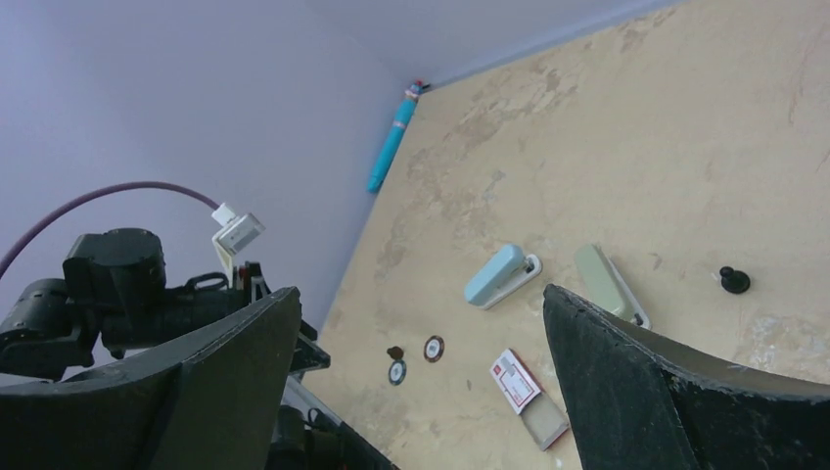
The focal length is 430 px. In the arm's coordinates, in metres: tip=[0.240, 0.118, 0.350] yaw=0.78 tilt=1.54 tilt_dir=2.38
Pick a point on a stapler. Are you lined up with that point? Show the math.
Stapler: pixel (511, 268)
Spot straight below the gripper: below the image
Offset right in the image ≈ -0.134 m
Offset up in the image ≈ 0.240 m
Image right, in the arm's axes = (cos(yaw), sin(yaw)) = (cos(0.78), sin(0.78)) = (0.711, 0.703)
Image up, in the arm's axes = (-sin(yaw), cos(yaw)) = (-0.703, 0.711)
Move = offset right × image right + offset up × image up = -0.134 × (0.711, 0.703) + 0.240 × (-0.703, 0.711) = (-0.264, 0.076) m
Goal = tip + move = (0.240, 0.118) + (-0.264, 0.076) = (-0.024, 0.194) m
Length of the move = √((-0.264)² + 0.076²) = 0.275 m
Lined up (within 0.02 m)? 0.275 ≥ 0.02, so no
